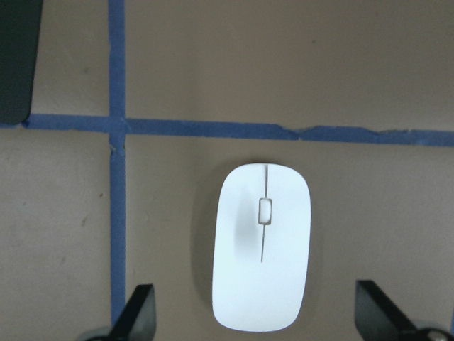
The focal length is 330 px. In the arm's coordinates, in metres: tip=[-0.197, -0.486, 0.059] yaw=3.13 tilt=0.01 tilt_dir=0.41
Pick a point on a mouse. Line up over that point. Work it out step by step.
Mouse: at (261, 244)
Where the gripper would land: (249, 261)
Error right in the image ≈ 0.007 m
Error up in the image ≈ 0.010 m
Image right, in the arm's axes = (cos(yaw), sin(yaw)) = (cos(3.13), sin(3.13)) = (-1.000, 0.012)
Image up, in the arm's axes = (-sin(yaw), cos(yaw)) = (-0.012, -1.000)
Move = error right × image right + error up × image up = 0.007 × (-1.000, 0.012) + 0.010 × (-0.012, -1.000) = (-0.007, -0.010) m
New position = tip + move = (-0.197, -0.486) + (-0.007, -0.010) = (-0.204, -0.496) m
Length of the move = √((-0.007)² + (-0.010)²) = 0.012 m
Lined up already (within 0.02 m)? 0.012 < 0.02, so yes
